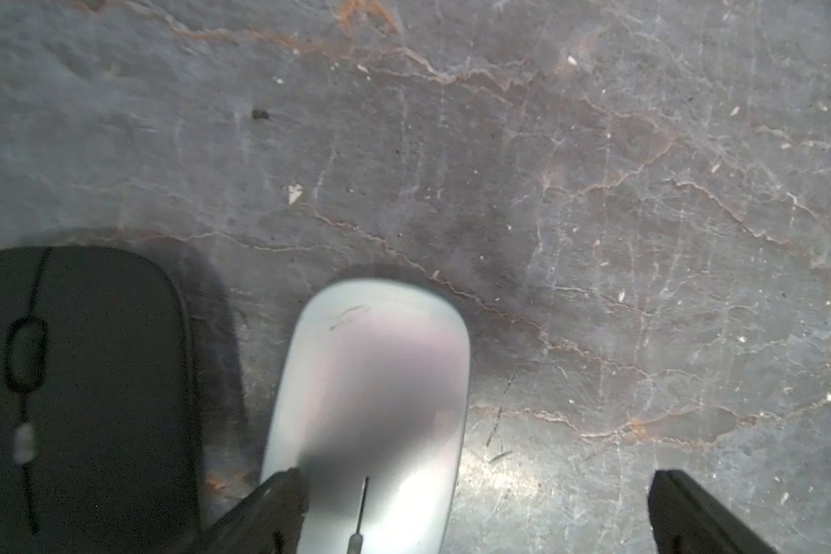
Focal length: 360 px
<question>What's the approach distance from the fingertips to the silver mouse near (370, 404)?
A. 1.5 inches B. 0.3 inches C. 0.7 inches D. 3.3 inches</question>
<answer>C</answer>
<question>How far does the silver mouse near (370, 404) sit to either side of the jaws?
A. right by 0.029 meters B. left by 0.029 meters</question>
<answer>B</answer>
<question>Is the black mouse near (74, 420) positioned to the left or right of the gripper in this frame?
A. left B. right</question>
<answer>A</answer>
